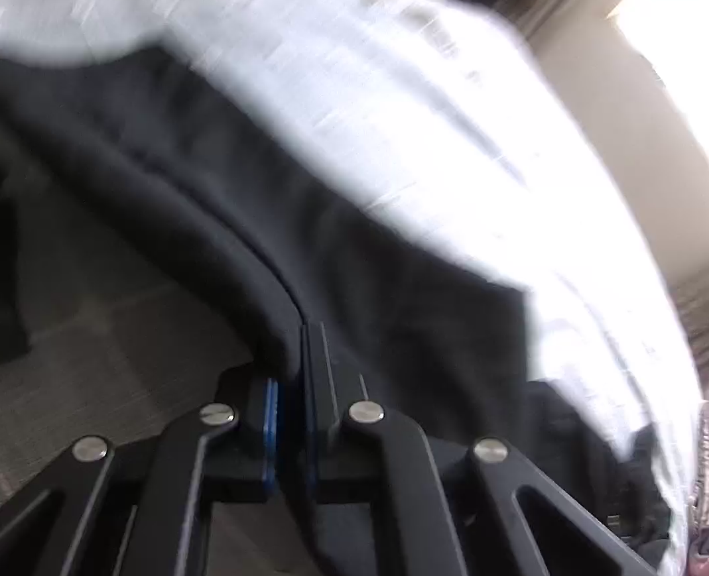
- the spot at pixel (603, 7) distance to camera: 133.9 centimeters
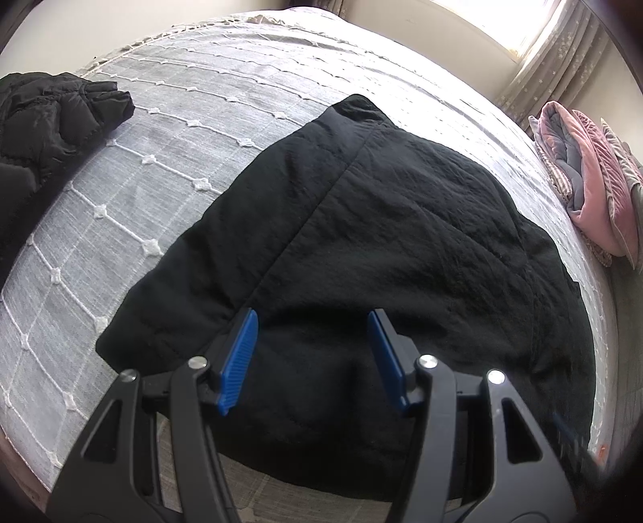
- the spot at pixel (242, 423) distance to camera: 10.6 centimeters
